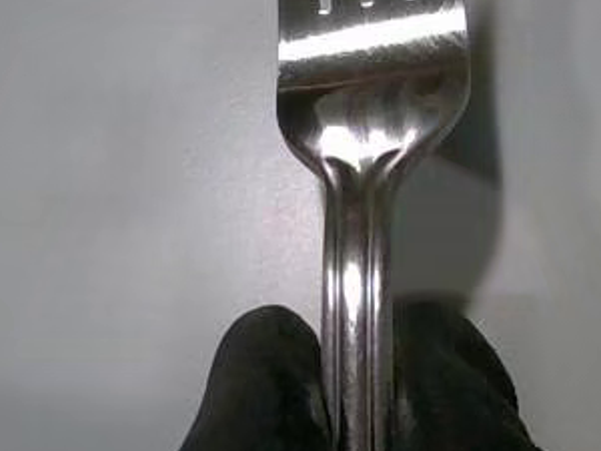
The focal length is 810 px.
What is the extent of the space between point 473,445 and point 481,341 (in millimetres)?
39

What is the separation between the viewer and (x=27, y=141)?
0.436ft

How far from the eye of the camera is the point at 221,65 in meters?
0.12

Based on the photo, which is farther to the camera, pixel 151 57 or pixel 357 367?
pixel 151 57

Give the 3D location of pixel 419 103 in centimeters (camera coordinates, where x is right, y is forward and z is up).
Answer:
(1.5, 10.5, 1.5)

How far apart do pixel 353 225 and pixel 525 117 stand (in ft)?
0.11

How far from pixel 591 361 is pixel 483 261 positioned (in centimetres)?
1.8

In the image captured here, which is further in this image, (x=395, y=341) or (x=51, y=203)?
(x=51, y=203)

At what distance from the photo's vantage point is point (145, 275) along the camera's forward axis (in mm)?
118

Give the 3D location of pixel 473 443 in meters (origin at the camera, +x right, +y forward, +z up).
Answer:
(0.017, 0.078, -0.021)

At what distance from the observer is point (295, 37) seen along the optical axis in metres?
0.11

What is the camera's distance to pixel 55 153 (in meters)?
0.13

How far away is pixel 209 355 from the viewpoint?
0.11 metres

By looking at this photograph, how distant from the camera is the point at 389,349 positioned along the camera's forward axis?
7.9 cm

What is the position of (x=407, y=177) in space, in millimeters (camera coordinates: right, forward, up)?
(13, 102, 6)

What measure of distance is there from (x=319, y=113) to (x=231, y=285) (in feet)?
0.09

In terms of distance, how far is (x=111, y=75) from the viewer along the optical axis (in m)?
0.13

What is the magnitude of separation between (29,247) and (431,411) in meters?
0.07

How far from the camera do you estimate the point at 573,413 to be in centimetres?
9.3

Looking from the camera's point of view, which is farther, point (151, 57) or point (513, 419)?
point (151, 57)

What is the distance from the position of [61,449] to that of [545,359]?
2.61 inches
